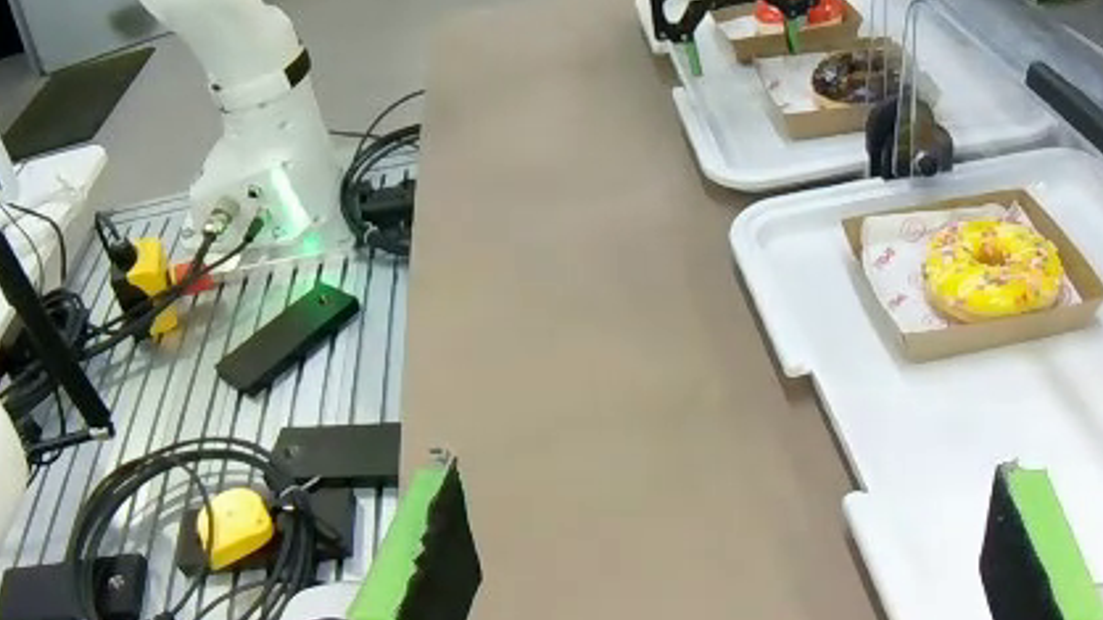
distance the donut at (990, 267) to the cardboard box at (961, 339) (millimeters) ... 59
true width of the donut at (990, 267) (millimeters) ... 92
